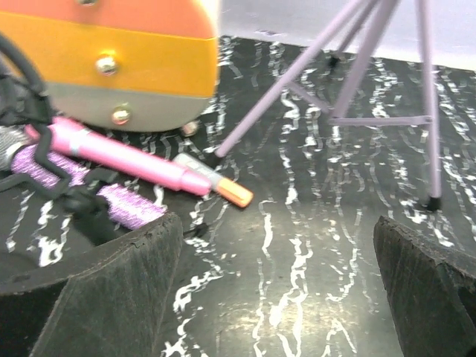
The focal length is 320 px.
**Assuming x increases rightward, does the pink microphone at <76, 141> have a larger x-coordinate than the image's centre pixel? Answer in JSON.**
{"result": "no"}

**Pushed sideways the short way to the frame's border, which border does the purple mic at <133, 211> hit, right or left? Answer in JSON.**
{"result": "left"}

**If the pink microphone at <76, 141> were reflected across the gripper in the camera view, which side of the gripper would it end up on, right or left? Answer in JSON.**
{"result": "right"}

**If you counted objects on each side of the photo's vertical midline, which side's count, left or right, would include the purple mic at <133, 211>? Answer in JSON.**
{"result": "left"}

